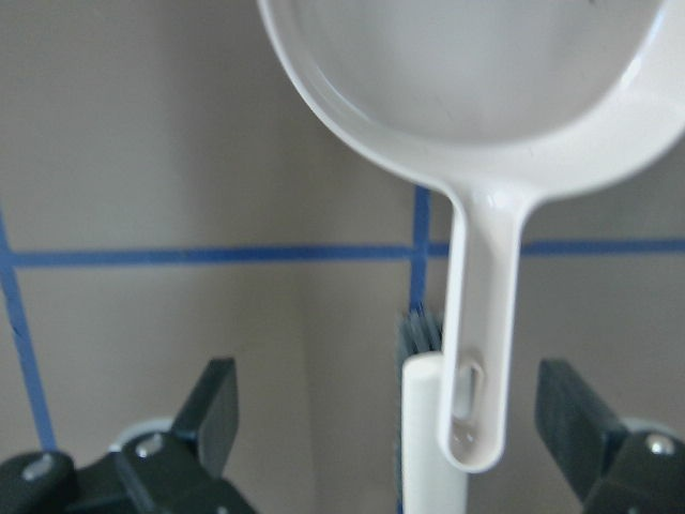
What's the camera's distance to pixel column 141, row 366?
30.4 centimetres
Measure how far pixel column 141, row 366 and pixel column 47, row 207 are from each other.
10.7 centimetres
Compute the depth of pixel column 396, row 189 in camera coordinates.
29.0 centimetres
